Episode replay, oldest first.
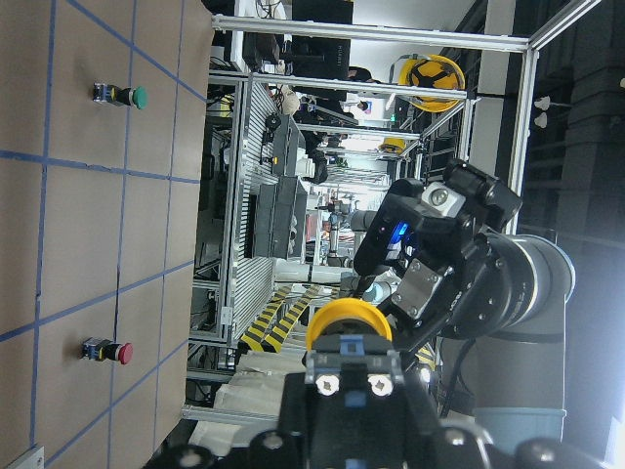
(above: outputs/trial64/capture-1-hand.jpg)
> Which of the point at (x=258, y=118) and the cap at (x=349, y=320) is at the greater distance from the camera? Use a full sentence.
Out of the point at (x=258, y=118) and the cap at (x=349, y=320), the one further from the camera is the point at (x=258, y=118).
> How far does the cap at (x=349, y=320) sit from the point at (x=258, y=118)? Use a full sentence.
The point at (x=258, y=118) and the cap at (x=349, y=320) are 79.5 inches apart.
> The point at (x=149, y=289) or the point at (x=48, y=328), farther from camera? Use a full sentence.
Of the point at (x=149, y=289) and the point at (x=48, y=328), the more distant from the viewpoint is the point at (x=149, y=289).
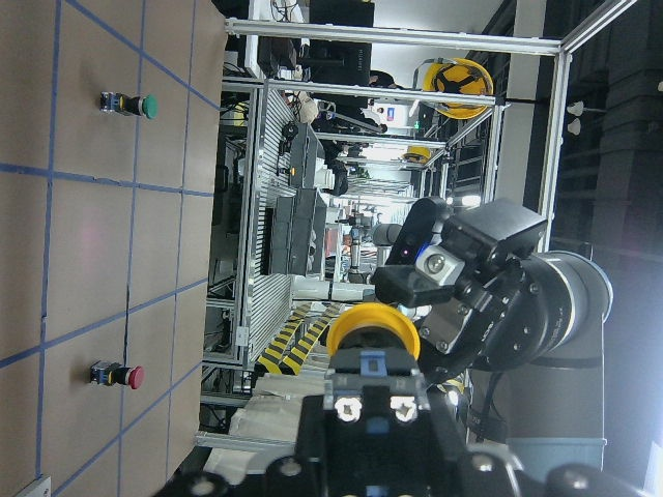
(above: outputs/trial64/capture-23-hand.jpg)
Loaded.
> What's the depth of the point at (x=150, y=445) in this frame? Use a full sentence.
The camera sees the point at (x=150, y=445) at a depth of 42.8 inches.
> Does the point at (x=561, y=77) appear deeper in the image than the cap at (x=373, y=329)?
yes
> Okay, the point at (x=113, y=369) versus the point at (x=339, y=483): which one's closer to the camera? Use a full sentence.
From the camera's viewpoint, the closer of the point at (x=113, y=369) and the point at (x=339, y=483) is the point at (x=339, y=483).
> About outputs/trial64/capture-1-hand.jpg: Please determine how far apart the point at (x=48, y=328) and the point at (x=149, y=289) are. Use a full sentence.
The Euclidean distance from the point at (x=48, y=328) to the point at (x=149, y=289) measures 14.8 inches.
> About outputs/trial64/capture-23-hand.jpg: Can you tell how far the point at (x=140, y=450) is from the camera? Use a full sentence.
Relative to the camera, the point at (x=140, y=450) sits at a depth of 40.6 inches.
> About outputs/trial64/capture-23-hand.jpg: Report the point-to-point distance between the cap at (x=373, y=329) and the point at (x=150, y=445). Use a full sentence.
The vector from the cap at (x=373, y=329) to the point at (x=150, y=445) has a length of 41.9 inches.
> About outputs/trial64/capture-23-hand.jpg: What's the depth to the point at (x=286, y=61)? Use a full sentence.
The camera sees the point at (x=286, y=61) at a depth of 81.4 inches.
